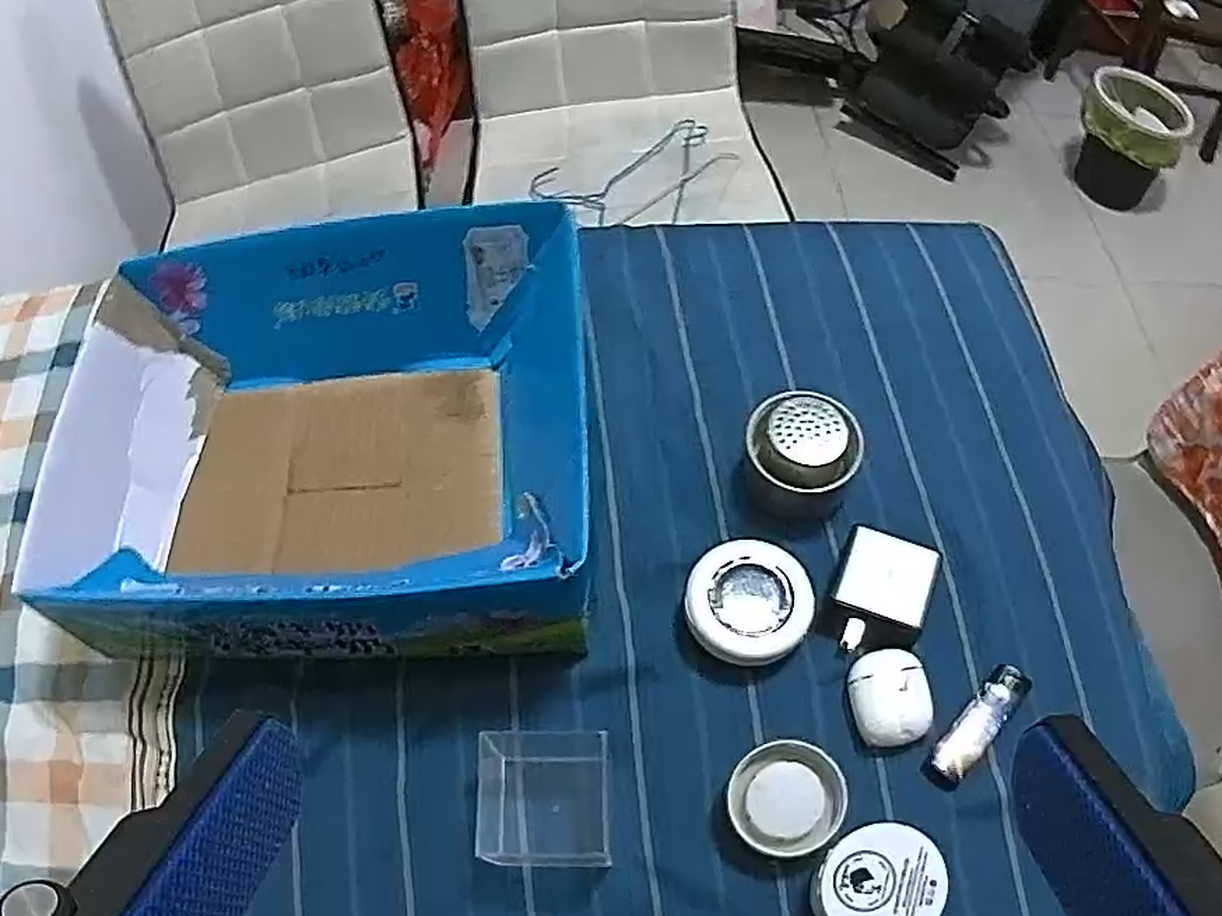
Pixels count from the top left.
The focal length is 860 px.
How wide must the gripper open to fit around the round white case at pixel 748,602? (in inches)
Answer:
2.9 in
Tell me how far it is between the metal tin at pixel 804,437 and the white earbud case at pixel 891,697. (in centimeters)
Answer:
15.7 cm
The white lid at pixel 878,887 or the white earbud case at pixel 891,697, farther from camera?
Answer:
the white earbud case
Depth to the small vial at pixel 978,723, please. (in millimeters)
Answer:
447 mm
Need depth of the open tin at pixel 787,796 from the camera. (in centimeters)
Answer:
42.2 cm
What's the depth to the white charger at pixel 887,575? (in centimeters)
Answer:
47.8 cm
